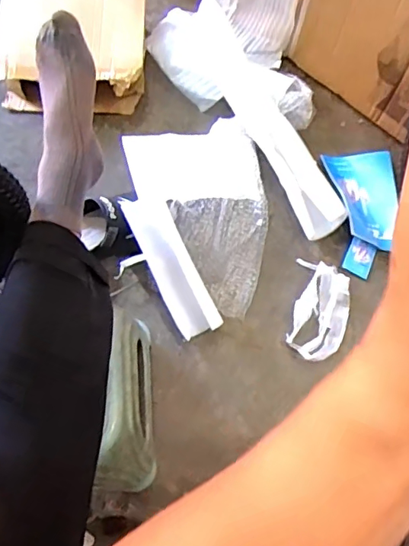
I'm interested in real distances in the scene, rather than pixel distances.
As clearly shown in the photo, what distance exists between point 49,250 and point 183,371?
0.356m

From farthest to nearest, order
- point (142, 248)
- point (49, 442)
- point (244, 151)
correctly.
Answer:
point (244, 151) → point (142, 248) → point (49, 442)

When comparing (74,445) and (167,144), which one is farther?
(167,144)

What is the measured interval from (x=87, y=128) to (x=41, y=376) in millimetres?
343

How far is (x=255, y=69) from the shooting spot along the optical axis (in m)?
1.056

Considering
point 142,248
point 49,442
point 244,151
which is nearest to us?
point 49,442

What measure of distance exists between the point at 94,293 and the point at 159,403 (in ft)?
1.029

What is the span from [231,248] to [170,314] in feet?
0.549

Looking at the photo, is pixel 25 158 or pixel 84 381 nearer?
pixel 84 381

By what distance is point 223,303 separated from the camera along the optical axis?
927 mm

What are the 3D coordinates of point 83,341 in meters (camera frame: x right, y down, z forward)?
(-0.143, 0.081, 0.596)

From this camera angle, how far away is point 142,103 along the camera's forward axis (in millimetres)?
1118

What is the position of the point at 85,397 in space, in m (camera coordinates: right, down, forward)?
(-0.138, 0.143, 0.584)

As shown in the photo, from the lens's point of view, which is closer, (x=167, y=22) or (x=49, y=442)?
(x=49, y=442)

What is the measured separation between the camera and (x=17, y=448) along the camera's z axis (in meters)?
0.526

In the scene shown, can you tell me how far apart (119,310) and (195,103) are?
57.8 centimetres

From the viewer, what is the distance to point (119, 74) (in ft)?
3.318

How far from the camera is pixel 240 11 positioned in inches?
44.86

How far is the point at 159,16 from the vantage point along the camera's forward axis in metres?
1.224

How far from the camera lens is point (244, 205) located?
3.141ft

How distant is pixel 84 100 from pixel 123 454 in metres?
0.466

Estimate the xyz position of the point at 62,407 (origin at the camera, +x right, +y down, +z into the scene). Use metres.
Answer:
(-0.157, 0.149, 0.556)

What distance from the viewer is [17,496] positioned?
0.511m
